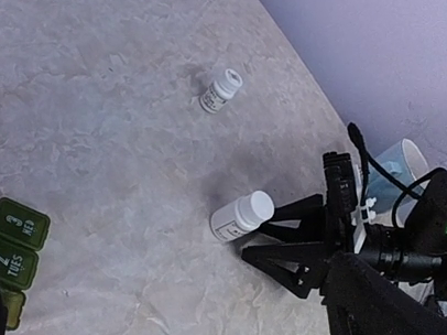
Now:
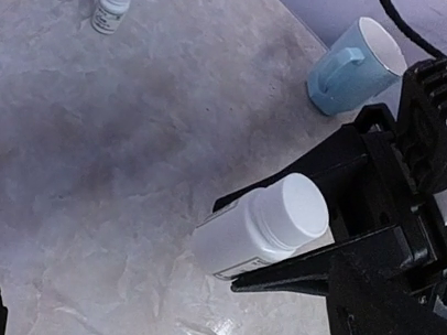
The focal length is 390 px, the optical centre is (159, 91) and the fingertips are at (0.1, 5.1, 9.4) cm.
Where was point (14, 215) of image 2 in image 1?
[129, 238]
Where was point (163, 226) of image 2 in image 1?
[234, 272]
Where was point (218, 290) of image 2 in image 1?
[264, 331]
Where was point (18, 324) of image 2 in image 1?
[117, 325]
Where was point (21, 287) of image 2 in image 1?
[126, 295]
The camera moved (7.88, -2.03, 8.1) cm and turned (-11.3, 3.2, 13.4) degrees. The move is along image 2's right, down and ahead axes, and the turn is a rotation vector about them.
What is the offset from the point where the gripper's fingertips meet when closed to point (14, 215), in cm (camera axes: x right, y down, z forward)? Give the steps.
In image 1: (129, 238)
Lens distortion: too large to triangulate
Depth ≈ 24.6 cm
Right of the camera ≈ -10.0 cm
Down from the camera ≈ 8.5 cm
From the fingertips = (right, down, depth) - fingertips = (-10.0, 8.5, 24.6) - (0.1, 5.1, 9.4) = (-10.1, 3.4, 15.2) cm
Is that point where the fingertips would close? no
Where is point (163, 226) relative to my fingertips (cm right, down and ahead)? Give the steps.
In image 1: (234, 272)
Lens distortion: too large to triangulate
Depth ≈ 29.0 cm
Right of the camera ≈ 0.3 cm
Down from the camera ≈ 10.5 cm
From the fingertips = (right, down, depth) - fingertips = (0.3, 10.5, 29.0) - (0.1, 5.1, 9.4) = (0.2, 5.4, 19.6) cm
Is that point where the fingertips would close? no
